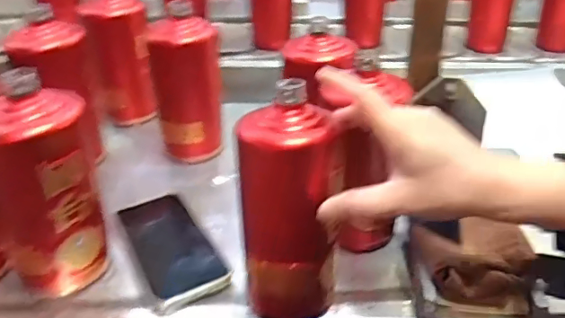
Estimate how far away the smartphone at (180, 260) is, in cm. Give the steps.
Opposite edges: (153, 198), (197, 301)
Physical size across the line of sight ≈ 10.8 cm
Size in the image = √((197 - 153)² + (301 - 198)²) = 112 px
Focal length ≈ 510 px
Distance from the camera = focal length × physical size / size in the image = 510 × 10.8 / 112 = 49.2 cm
